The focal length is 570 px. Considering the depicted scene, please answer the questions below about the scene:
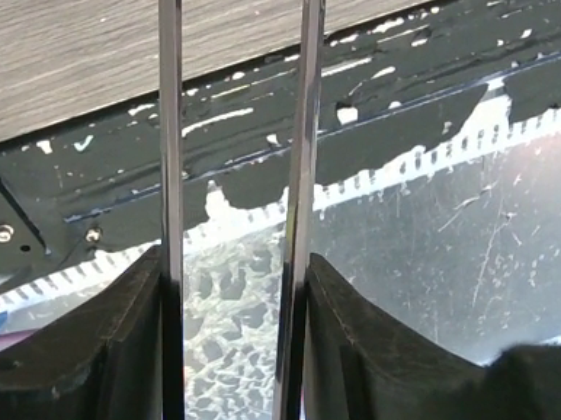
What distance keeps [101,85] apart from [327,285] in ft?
0.715

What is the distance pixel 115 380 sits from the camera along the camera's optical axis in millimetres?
80

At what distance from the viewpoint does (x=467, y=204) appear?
1.451ft

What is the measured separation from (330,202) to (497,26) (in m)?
0.150

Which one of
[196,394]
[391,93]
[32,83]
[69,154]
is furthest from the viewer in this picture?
[196,394]

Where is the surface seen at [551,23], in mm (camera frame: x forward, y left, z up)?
(344, -160, 110)

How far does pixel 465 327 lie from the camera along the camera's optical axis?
589 millimetres

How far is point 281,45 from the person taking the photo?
304mm

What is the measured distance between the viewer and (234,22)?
0.941ft

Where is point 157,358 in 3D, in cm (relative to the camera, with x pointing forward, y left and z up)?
(12.0, 2.6, -3.2)

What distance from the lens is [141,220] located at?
361 mm

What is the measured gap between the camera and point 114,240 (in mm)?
365

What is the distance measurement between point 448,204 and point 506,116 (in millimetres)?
80

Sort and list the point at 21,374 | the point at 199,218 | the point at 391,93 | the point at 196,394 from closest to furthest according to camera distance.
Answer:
the point at 21,374
the point at 391,93
the point at 199,218
the point at 196,394

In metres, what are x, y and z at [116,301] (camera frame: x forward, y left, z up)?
(0.103, 0.030, -0.017)

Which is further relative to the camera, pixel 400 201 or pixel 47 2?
pixel 400 201

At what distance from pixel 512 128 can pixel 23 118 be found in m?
0.311

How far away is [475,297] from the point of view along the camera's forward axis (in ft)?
1.807

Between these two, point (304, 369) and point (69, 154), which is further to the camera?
point (69, 154)

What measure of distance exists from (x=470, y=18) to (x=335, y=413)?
0.962ft

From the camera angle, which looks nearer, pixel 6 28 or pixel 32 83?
pixel 6 28

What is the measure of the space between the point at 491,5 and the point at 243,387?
39.9cm

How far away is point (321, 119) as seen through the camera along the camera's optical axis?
1.138 feet
